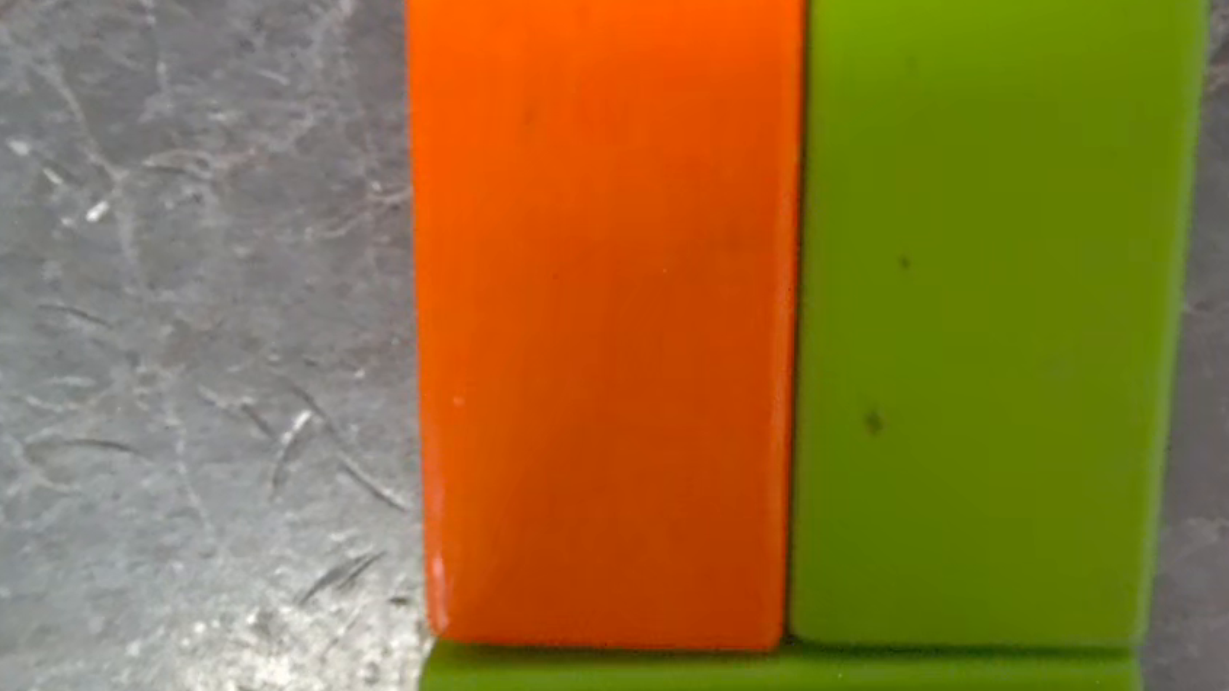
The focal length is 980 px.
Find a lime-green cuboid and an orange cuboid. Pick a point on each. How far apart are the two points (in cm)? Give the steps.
Lime-green cuboid: pixel (1001, 227), depth ~ 7.8 cm
Orange cuboid: pixel (608, 242), depth ~ 7.7 cm
Difference in the image plane ~ 3.1 cm
Depth difference = 7.8 - 7.7 = 0.1 cm
Straight-line distance = sqrt(difference in the image plane**2 + depth difference**2) = sqrt(3.1**2 + 0.1**2) = 3.1 cm
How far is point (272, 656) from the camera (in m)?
0.114
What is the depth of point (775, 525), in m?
0.081
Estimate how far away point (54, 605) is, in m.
0.113
